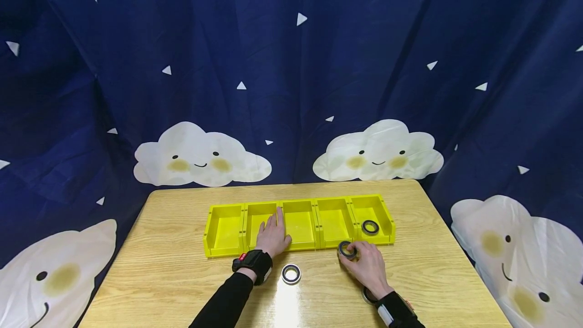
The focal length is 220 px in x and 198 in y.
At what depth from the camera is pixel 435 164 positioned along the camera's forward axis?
30.62 inches

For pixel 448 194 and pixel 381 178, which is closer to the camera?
pixel 448 194

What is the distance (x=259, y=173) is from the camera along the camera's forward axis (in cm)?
76.3

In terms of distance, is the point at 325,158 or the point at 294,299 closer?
the point at 294,299

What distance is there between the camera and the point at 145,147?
640 mm

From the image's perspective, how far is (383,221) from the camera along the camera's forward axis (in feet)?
2.142

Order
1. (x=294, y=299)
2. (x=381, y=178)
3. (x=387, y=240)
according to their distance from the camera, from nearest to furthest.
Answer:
1. (x=294, y=299)
2. (x=387, y=240)
3. (x=381, y=178)

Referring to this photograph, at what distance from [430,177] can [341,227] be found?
0.400 metres

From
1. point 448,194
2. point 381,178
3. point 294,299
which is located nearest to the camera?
point 294,299

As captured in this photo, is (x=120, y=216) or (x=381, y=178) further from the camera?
(x=381, y=178)

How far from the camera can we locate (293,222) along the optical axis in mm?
691

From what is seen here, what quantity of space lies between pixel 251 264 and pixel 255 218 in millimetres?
263

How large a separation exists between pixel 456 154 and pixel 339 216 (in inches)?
16.04

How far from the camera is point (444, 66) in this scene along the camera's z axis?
1.666ft

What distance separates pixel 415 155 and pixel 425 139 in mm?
77

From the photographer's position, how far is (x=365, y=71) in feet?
1.676

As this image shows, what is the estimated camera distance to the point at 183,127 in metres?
0.620

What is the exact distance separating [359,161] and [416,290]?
42.0cm

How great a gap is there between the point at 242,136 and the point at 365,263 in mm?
490

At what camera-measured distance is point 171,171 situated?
0.740 metres

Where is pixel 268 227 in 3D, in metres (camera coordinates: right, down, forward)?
(-0.056, 0.196, 0.599)

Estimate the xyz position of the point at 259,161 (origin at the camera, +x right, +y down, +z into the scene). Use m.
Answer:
(-0.099, -0.008, 0.725)

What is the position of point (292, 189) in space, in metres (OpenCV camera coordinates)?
(0.014, 0.107, 0.803)
